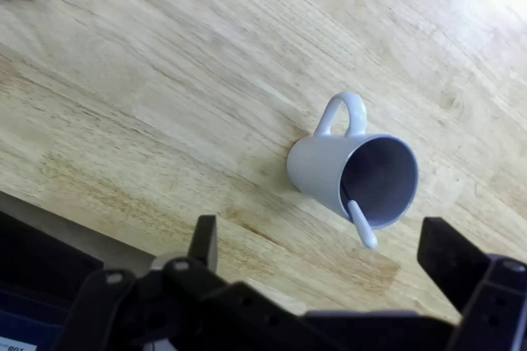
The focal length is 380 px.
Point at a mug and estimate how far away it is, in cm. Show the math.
Position in the image: (374, 193)
Edges: (315, 131), (407, 208)
Apparent span = sqrt((407 - 315)^2 + (208 - 131)^2) = 120 px
Real span ≈ 12.0 cm
Depth = focal length * real span / apparent span = 380 * 12.0 / 120 = 38.0 cm
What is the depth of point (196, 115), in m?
0.395
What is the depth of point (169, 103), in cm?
38.5
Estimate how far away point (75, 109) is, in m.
0.359
